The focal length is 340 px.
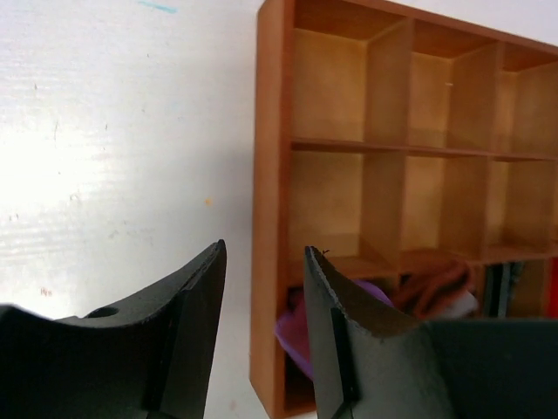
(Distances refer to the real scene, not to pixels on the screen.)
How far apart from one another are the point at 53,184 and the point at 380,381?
0.207 meters

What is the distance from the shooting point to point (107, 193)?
0.204 metres

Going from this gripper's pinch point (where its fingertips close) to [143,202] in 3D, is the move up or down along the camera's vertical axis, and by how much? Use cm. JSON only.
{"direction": "up", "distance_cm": 2.4}

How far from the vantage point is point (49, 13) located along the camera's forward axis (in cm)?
18.5

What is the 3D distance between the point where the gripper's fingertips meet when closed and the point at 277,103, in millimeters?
92

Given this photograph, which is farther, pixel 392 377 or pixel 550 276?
pixel 550 276

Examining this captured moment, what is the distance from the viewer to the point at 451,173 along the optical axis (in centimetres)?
28.7

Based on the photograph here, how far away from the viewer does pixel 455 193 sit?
28.4 cm

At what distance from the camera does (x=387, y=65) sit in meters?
0.236

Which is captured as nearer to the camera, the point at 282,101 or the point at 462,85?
the point at 282,101

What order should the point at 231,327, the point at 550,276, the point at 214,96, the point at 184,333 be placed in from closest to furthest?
the point at 184,333
the point at 214,96
the point at 231,327
the point at 550,276

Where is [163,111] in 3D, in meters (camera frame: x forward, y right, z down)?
(0.211, -0.071, -0.062)

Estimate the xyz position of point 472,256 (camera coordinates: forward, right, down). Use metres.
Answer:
(0.276, 0.158, 0.036)

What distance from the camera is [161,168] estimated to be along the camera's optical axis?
0.703 feet

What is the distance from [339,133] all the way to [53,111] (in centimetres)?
18.5

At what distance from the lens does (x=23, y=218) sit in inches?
7.47

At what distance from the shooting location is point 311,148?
9.27 inches

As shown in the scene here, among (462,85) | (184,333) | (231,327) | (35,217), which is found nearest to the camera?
(184,333)

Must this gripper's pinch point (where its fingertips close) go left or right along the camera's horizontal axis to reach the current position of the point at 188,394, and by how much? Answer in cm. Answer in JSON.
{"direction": "left", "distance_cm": 1.9}

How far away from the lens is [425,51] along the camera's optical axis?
0.890ft

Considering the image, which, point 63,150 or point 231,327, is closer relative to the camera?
point 63,150

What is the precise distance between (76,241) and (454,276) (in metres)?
0.250

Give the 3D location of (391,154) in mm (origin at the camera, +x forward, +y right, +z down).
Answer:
(235, 79, -40)

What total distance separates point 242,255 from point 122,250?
0.255ft

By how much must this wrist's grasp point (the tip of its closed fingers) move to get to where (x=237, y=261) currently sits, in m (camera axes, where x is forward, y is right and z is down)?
(0.089, -0.022, 0.017)

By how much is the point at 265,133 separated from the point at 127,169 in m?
0.087

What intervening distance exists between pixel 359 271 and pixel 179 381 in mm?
176
